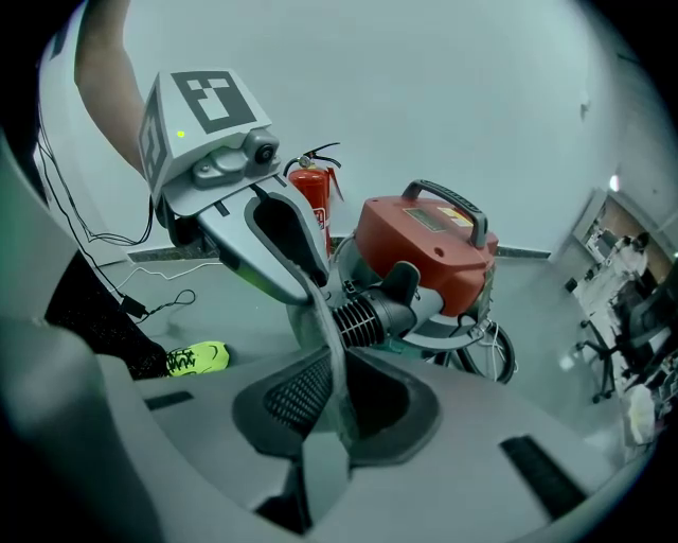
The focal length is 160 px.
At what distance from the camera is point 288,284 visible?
11.2 centimetres

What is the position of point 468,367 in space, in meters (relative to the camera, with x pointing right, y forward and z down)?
(0.436, 0.396, 0.327)

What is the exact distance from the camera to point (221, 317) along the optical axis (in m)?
0.509

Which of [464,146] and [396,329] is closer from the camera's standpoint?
[396,329]

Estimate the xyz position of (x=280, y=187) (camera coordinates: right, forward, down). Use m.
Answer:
(-0.053, 0.131, -0.075)

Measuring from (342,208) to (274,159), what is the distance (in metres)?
0.521

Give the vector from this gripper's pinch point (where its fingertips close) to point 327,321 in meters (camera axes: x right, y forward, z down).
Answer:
(-0.001, 0.016, -0.012)

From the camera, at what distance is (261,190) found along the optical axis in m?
0.118

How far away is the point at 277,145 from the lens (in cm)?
10.1

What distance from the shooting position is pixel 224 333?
470mm

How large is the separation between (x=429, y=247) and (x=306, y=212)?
5.01 inches

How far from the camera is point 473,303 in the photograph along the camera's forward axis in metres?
0.173

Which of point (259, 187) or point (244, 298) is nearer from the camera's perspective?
point (259, 187)

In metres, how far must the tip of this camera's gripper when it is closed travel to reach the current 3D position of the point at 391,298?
0.081

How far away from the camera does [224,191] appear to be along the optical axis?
3.54 inches

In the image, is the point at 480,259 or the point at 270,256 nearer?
the point at 270,256

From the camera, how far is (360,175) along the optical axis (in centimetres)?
52.4

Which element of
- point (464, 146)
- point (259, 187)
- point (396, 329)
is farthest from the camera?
point (464, 146)

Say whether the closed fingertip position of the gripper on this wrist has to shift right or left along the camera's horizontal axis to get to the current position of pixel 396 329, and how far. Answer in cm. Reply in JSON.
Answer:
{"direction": "right", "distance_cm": 6.6}

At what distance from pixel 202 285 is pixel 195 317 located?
16.3 centimetres

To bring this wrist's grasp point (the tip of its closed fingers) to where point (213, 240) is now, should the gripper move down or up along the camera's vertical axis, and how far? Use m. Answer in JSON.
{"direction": "up", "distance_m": 0.072}

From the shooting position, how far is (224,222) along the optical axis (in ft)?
0.291

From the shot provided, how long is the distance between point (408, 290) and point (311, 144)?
0.540 metres

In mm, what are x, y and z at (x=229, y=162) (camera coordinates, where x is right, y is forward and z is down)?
(-74, 84, -73)

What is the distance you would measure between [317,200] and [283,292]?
1.378 feet

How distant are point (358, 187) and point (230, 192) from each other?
550 mm

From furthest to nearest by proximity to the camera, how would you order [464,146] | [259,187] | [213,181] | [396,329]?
[464,146] → [396,329] → [259,187] → [213,181]
